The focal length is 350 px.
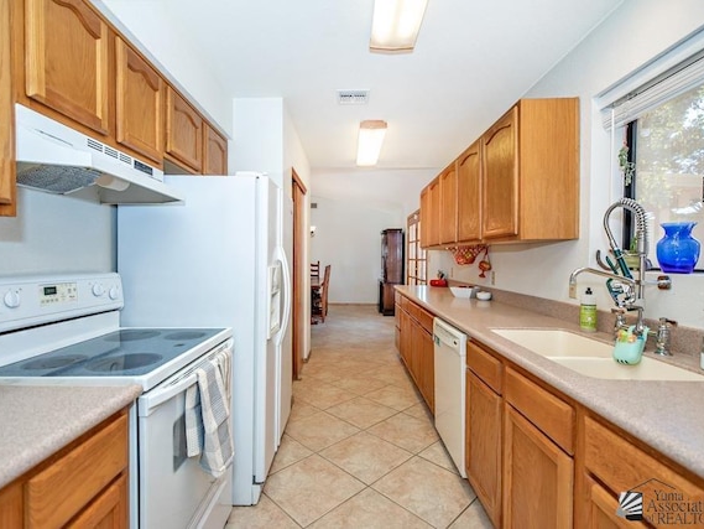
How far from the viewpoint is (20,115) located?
0.94m

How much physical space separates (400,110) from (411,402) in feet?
8.06

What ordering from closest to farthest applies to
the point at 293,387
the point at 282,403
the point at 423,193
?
the point at 282,403 < the point at 293,387 < the point at 423,193

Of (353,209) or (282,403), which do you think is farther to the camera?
(353,209)

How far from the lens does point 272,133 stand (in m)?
2.66

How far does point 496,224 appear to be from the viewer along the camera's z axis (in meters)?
2.18

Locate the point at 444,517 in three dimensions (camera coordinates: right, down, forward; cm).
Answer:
(44, 121, 169)

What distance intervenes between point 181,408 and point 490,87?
2730 mm

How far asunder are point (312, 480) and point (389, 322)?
494cm

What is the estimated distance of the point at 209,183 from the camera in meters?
1.72

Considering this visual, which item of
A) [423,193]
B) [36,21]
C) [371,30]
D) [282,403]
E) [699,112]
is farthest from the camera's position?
[423,193]

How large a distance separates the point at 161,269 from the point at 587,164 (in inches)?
88.0

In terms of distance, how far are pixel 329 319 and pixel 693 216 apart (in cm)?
604

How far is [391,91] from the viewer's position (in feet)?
8.38

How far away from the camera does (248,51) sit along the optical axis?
2058 mm

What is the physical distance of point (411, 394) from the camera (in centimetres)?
318

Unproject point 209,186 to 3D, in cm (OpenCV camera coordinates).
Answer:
(-71, -39, 171)

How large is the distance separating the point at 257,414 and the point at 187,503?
0.55 metres

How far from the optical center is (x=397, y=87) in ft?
8.19

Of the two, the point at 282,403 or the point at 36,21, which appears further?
the point at 282,403

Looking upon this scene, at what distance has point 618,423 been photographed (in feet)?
2.71

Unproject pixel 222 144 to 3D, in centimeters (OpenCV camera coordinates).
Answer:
(-96, -88, 255)

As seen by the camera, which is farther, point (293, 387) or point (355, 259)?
point (355, 259)
